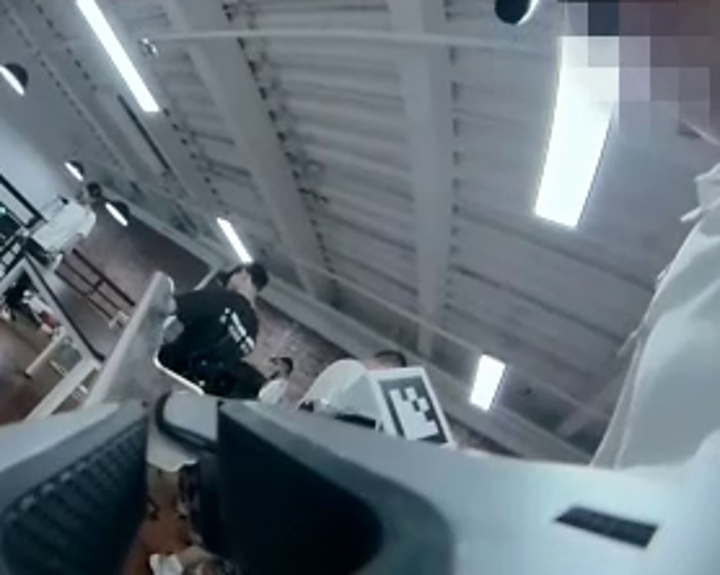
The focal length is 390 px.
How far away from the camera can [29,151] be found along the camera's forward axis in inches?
134.91

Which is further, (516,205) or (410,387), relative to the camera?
(516,205)

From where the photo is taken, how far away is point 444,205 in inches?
107.14

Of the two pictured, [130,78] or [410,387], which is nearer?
[410,387]

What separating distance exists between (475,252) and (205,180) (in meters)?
3.239

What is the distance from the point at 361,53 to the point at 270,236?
2745 millimetres

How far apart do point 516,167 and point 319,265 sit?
2832 mm

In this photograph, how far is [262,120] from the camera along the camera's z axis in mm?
2959

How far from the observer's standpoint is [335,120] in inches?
109.66

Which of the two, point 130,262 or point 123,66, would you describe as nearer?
point 123,66

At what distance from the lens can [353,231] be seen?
400.3 centimetres

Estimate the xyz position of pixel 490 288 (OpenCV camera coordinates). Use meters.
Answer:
(1.085, 0.025, 3.492)

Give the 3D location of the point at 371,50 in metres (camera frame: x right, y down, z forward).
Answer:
(0.153, -1.343, 2.103)

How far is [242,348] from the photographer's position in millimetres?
1864

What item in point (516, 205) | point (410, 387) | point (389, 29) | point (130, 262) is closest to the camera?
point (410, 387)

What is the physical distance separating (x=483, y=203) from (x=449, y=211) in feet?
0.786

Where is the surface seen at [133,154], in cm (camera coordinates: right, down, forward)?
(-272.5, -164.7, 407.9)

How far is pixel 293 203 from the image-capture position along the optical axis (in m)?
3.825

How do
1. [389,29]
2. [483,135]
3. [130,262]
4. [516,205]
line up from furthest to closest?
[130,262]
[516,205]
[483,135]
[389,29]

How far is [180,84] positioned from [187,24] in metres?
1.460

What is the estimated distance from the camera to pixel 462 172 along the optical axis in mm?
2578

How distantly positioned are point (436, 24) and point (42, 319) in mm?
4444

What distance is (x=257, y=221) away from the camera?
466.0cm
